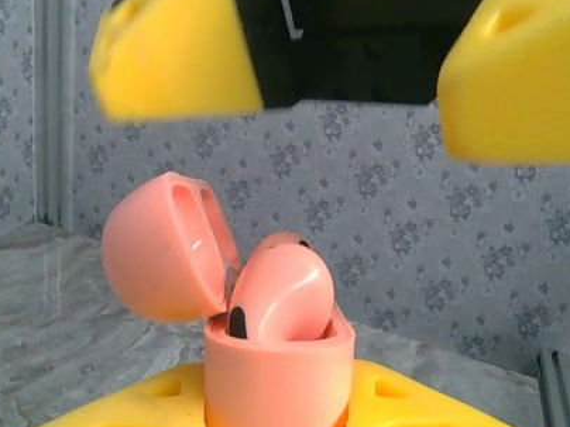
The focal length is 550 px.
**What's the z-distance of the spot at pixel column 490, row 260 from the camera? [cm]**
70.6 centimeters

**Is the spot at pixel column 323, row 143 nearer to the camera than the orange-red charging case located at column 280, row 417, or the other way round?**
the orange-red charging case located at column 280, row 417

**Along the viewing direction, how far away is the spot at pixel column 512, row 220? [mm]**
683 millimeters

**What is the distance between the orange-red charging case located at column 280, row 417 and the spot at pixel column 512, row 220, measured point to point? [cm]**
67.6 centimeters

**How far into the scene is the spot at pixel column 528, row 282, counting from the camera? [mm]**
701 millimeters

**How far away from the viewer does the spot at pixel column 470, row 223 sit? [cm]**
69.9 centimeters

